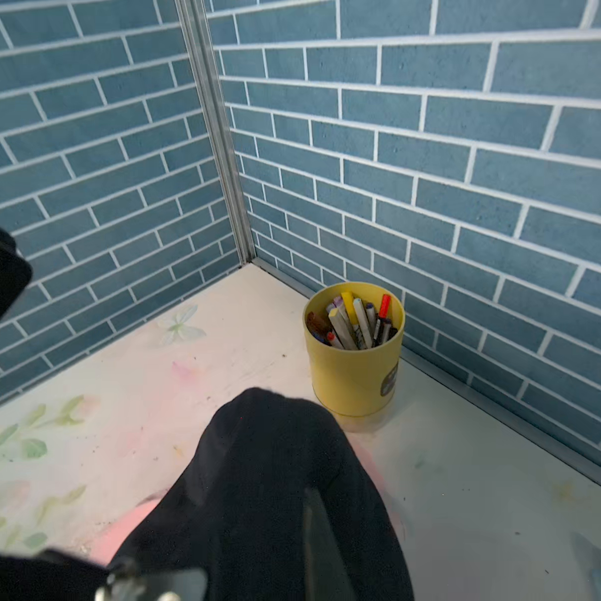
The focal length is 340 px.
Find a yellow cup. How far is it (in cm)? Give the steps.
Position in the image: (352, 376)
Edge pixels: (306, 343), (399, 354)
Apparent size = sqrt((399 - 306)**2 + (354 - 343)**2) = 94 px
Actual size ~ 10.4 cm
Distance from the camera = focal length * actual size / apparent size = 340 * 10.4 / 94 = 37.6 cm
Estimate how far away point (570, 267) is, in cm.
33.1
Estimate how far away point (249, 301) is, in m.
0.696
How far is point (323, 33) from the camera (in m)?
0.414
